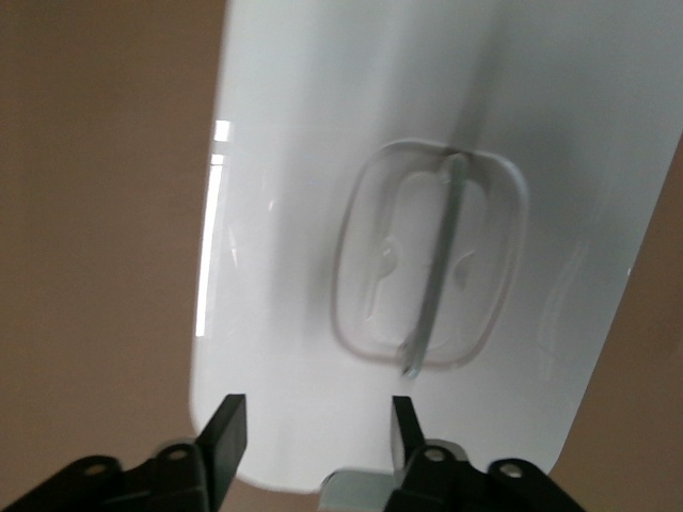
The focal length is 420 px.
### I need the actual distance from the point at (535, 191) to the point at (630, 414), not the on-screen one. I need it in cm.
That's roughly 28.9 cm.

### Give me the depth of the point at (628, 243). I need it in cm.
It's 29.3 cm away.

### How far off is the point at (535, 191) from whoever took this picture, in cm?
Around 27.6 cm.

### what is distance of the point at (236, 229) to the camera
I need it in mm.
Close to 276 mm.

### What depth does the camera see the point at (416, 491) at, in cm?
9.5 cm or so.

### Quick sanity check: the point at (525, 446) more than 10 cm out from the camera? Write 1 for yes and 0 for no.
1

